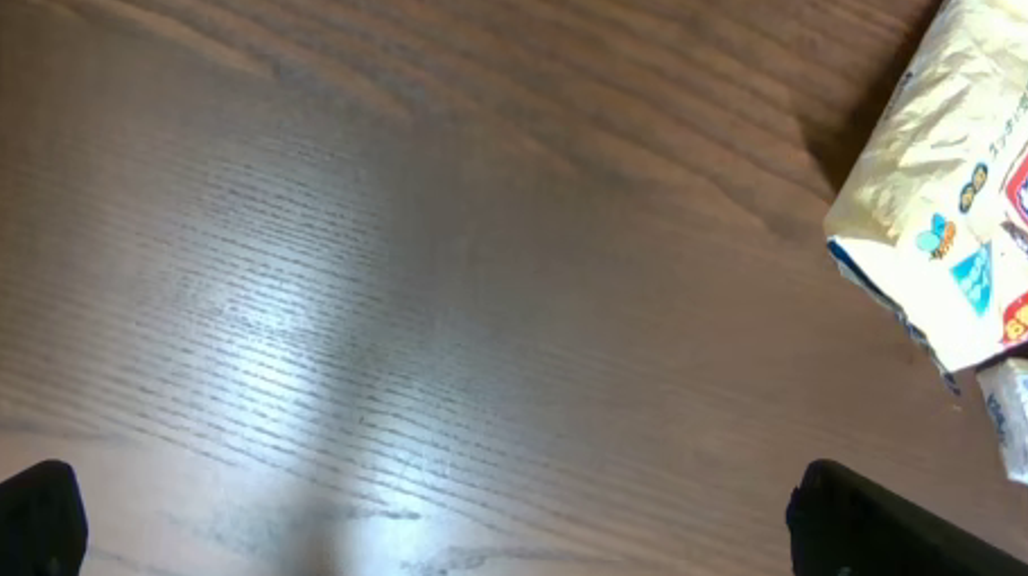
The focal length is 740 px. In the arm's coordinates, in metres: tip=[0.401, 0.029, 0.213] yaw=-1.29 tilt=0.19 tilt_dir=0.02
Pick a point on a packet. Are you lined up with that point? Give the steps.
Packet: at (983, 213)
Where the gripper would land: (401, 186)
Offset right in the image ≈ 0.211 m
Offset up in the image ≈ 0.000 m
Image right, in the arm's axes = (cos(yaw), sin(yaw)) = (cos(-1.29), sin(-1.29)) = (0.277, -0.961)
Image up, in the arm's axes = (-sin(yaw), cos(yaw)) = (0.961, 0.277)
Move = offset right × image right + offset up × image up = 0.211 × (0.277, -0.961) + 0.000 × (0.961, 0.277) = (0.058, -0.203) m
Goal = tip + move = (0.401, 0.029) + (0.058, -0.203) = (0.459, -0.174) m
Distance to move = √(0.058² + (-0.203)²) = 0.211 m
Lined up (within 0.02 m)? 0.211 ≥ 0.02, so no
